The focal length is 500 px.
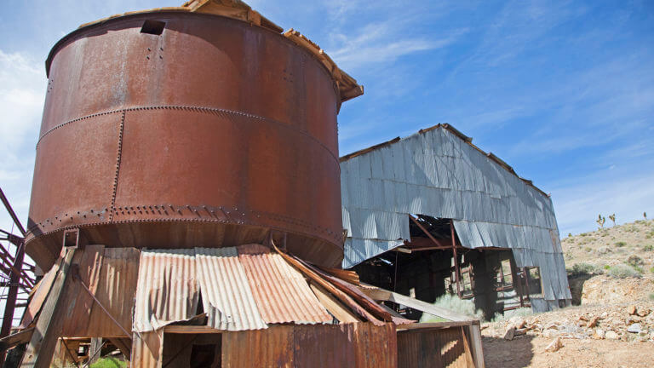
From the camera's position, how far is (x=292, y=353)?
22.4 feet

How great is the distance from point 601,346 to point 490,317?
10883 mm

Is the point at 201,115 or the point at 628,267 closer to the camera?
the point at 201,115

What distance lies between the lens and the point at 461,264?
27.5 metres

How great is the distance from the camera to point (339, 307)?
782cm

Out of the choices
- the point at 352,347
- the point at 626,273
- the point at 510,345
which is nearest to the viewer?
the point at 352,347

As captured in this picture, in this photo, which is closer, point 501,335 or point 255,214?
point 255,214

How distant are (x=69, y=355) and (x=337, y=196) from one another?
7.76 m

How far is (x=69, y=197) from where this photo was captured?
8.13 m

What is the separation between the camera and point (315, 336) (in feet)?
23.0

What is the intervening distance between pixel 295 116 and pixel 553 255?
21510mm

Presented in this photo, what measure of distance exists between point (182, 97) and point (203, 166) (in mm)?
1290

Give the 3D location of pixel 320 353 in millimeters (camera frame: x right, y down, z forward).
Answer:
(-90, 2384, 7000)

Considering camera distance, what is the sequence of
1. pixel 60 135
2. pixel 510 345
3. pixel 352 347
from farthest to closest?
pixel 510 345 > pixel 60 135 > pixel 352 347

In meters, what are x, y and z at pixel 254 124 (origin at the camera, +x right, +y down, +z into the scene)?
(-1.29, -1.05, 8.83)

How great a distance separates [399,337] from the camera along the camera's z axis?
35.9 feet

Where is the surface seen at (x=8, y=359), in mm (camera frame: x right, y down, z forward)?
(-5917, 3255, 9281)

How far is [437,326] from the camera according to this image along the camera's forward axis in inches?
402

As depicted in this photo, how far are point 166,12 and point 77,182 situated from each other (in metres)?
3.39

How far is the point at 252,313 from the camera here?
23.0 ft

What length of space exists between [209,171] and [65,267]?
255cm

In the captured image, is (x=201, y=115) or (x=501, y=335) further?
(x=501, y=335)

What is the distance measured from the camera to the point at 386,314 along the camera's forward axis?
7602 mm
